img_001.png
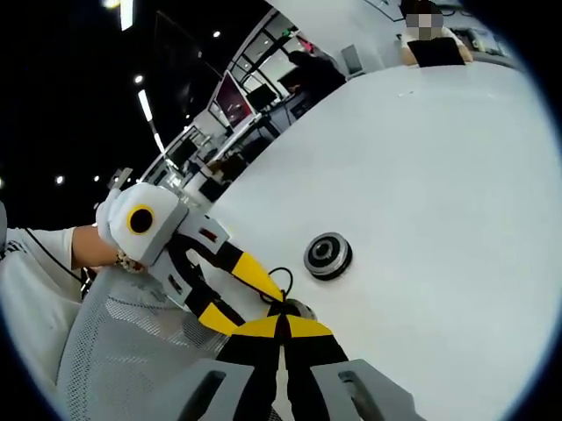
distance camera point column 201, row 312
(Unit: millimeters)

124 millimetres

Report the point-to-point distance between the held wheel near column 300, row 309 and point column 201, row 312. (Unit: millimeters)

79 millimetres

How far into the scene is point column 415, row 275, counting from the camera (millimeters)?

107 millimetres

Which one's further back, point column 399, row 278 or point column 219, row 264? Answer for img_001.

point column 219, row 264

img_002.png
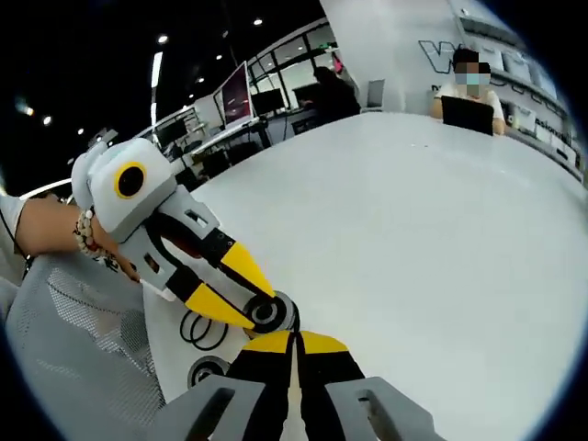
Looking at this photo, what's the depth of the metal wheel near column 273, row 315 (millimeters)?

125 millimetres

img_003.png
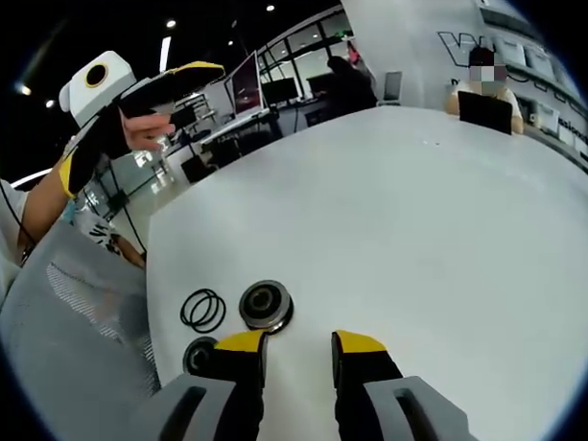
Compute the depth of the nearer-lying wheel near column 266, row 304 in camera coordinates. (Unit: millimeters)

139 millimetres

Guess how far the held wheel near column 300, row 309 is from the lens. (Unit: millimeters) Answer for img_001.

134 millimetres

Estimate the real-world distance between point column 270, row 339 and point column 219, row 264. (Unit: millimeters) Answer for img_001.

91 millimetres

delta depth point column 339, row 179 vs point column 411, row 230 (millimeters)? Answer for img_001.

111 millimetres

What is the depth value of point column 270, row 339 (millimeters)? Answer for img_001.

73 millimetres

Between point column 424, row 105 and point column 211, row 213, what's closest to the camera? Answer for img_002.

point column 211, row 213

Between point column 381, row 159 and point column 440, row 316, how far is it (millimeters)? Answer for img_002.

305 millimetres

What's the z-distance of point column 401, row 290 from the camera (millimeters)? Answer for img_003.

135 millimetres

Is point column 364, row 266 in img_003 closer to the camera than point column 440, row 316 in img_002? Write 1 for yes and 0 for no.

0

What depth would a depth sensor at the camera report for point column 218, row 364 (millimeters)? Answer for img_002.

106 millimetres

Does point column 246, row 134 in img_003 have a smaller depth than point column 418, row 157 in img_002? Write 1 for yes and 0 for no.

0

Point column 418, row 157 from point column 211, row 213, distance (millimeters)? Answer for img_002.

364 millimetres

